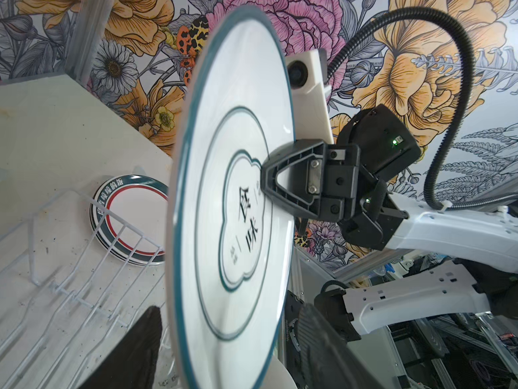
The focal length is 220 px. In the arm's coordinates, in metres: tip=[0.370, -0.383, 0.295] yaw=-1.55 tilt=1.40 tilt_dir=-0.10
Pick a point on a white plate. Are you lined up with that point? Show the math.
White plate: pixel (229, 234)
Going straight down, the gripper lands at: (224, 324)
Gap right in the picture ≈ -0.009 m (as if seen from straight overhead; perspective puts the point's pixel right of the landing spot)
Gap up in the picture ≈ 0.030 m
Picture right, in the arm's axes = (cos(yaw), sin(yaw)) = (cos(-1.55), sin(-1.55)) = (0.021, -1.000)
Picture up, in the arm's axes = (-sin(yaw), cos(yaw)) = (1.000, 0.021)
Move = gap right × picture right + gap up × picture up = -0.009 × (0.021, -1.000) + 0.030 × (1.000, 0.021) = (0.030, 0.010) m
Goal = tip + move = (0.370, -0.383) + (0.030, 0.010) = (0.400, -0.373) m
Length of the move = √(0.030² + 0.010²) = 0.032 m
Lined up (within 0.02 m)? 0.032 ≥ 0.02, so no
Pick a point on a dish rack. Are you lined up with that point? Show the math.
Dish rack: pixel (26, 319)
Going straight down, the gripper lands at: (224, 324)
Gap right in the picture ≈ -0.087 m
Gap up in the picture ≈ 0.076 m
Picture right, in the arm's axes = (cos(yaw), sin(yaw)) = (cos(-1.55), sin(-1.55)) = (0.021, -1.000)
Picture up, in the arm's axes = (-sin(yaw), cos(yaw)) = (1.000, 0.021)
Move = gap right × picture right + gap up × picture up = -0.087 × (0.021, -1.000) + 0.076 × (1.000, 0.021) = (0.074, 0.089) m
Goal = tip + move = (0.370, -0.383) + (0.074, 0.089) = (0.444, -0.294) m
Length of the move = √(0.074² + 0.089²) = 0.116 m
Lined up (within 0.02 m)? 0.116 ≥ 0.02, so no
